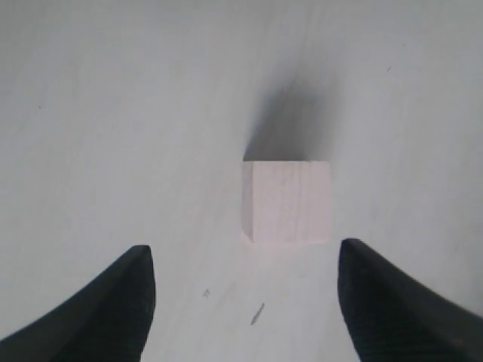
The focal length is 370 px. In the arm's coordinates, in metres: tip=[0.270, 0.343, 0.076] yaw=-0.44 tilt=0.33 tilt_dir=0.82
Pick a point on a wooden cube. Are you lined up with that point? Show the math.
Wooden cube: at (285, 199)
Spot straight below the gripper: (223, 217)
Gap right in the image ≈ 0.027 m
Gap up in the image ≈ 0.016 m
Image right, in the arm's axes = (cos(yaw), sin(yaw)) = (cos(-0.44), sin(-0.44)) = (0.905, -0.426)
Image up, in the arm's axes = (-sin(yaw), cos(yaw)) = (0.426, 0.905)
Move = gap right × image right + gap up × image up = 0.027 × (0.905, -0.426) + 0.016 × (0.426, 0.905) = (0.031, 0.003) m
Goal = tip + move = (0.270, 0.343) + (0.031, 0.003) = (0.301, 0.346) m
Distance to move = √(0.031² + 0.003²) = 0.031 m
Lined up (within 0.02 m)? 0.031 ≥ 0.02, so no
